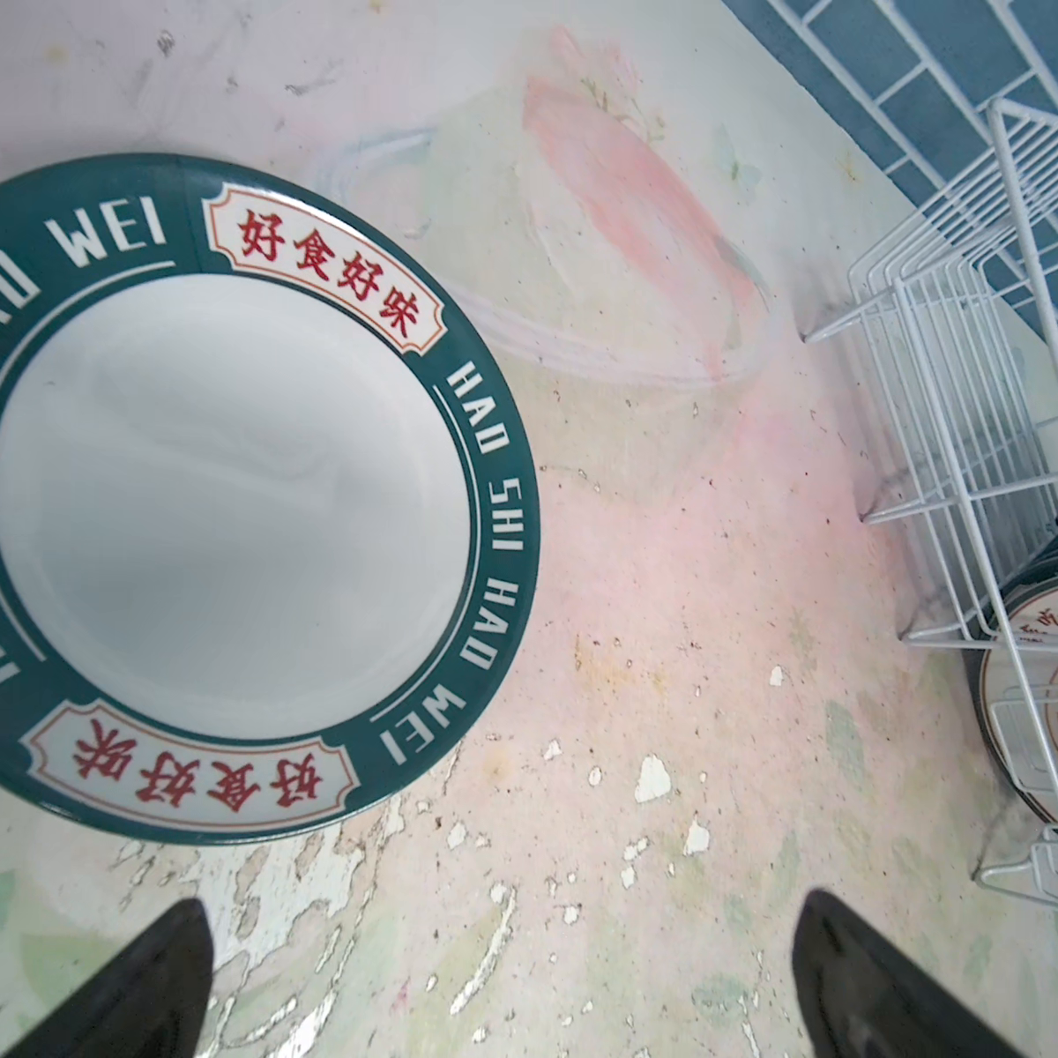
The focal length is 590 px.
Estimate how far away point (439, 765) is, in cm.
21.0
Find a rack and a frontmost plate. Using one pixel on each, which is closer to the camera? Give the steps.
Rack: at (989, 465), depth ≈ 48.5 cm
Frontmost plate: at (178, 497), depth ≈ 17.9 cm
Comparison: 17.9 < 48.5
Closer to the camera: frontmost plate
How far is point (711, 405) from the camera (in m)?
0.315
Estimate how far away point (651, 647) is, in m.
0.268
